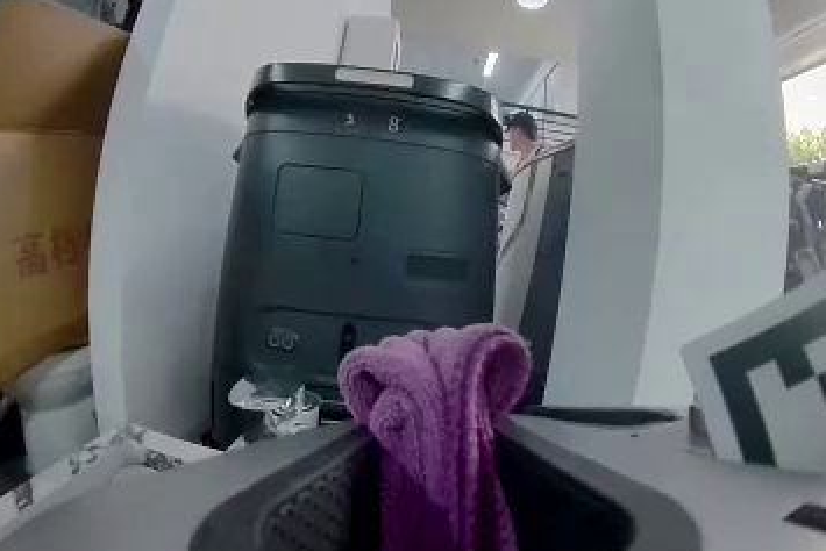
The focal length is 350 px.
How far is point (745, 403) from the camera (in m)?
0.070
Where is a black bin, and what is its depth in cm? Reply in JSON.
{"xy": [366, 182], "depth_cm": 60.1}
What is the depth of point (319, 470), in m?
0.072
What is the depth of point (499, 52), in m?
5.333
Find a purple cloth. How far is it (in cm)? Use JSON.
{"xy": [433, 394], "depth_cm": 9.3}
